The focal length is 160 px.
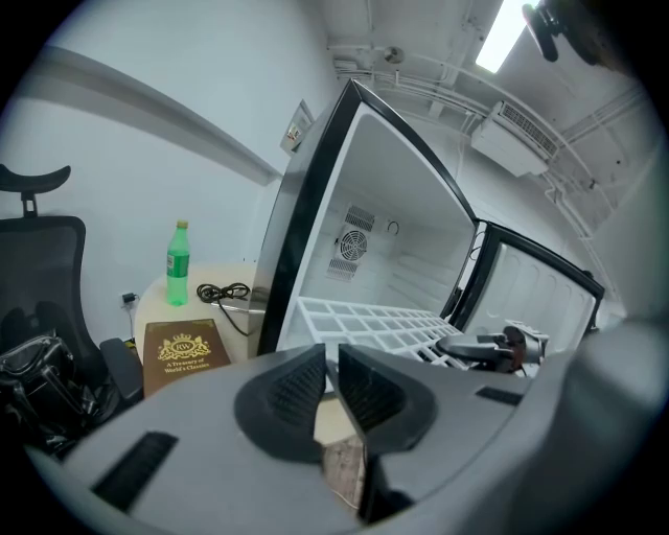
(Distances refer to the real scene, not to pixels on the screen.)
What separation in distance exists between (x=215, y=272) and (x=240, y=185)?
914 mm

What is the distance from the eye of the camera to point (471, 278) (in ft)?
0.94

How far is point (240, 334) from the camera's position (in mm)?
355

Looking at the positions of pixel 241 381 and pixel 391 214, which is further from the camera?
pixel 391 214

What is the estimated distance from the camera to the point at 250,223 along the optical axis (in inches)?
56.11

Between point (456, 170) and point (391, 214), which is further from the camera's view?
point (456, 170)

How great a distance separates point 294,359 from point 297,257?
3.60 inches

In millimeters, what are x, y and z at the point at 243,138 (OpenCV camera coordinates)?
(-610, -861, 813)

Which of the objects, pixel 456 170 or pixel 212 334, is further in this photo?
pixel 456 170

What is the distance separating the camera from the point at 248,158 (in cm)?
105.4

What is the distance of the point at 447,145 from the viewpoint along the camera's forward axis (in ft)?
4.96

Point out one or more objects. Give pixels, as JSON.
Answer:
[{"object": "black cable", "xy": [220, 296]}, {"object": "shelf", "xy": [366, 319]}]

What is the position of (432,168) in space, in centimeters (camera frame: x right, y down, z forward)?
(14.6, -14.0, 18.6)

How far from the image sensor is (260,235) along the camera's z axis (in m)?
1.62

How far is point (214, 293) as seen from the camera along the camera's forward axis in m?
0.45

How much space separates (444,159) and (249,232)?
8.279 feet

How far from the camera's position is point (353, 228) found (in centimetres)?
40.4
